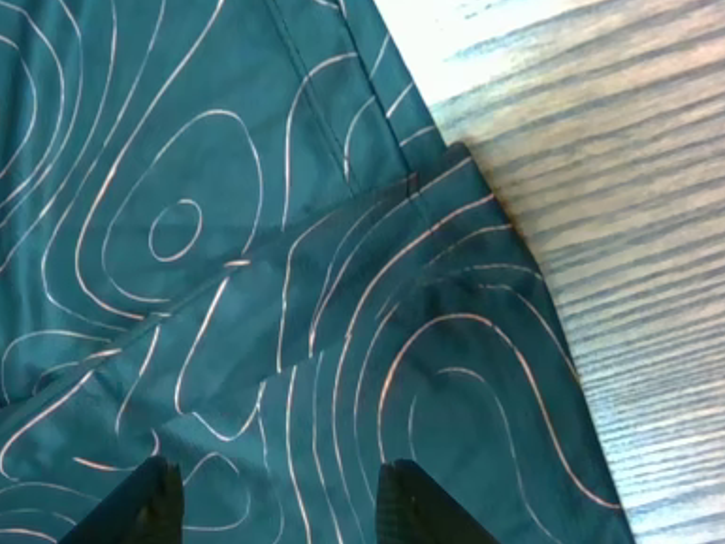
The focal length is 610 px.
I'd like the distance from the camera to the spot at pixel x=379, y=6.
about 18.3 cm
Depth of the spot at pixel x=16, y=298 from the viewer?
about 22.4 cm
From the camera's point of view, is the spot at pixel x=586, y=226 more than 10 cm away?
yes
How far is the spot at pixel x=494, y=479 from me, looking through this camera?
about 22.3 cm
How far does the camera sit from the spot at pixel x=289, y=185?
about 20.1 cm
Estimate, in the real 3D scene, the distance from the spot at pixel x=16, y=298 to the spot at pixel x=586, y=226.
about 20.7 cm
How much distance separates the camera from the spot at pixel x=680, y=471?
about 21.6 cm
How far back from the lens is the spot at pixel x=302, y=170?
about 20.0 cm
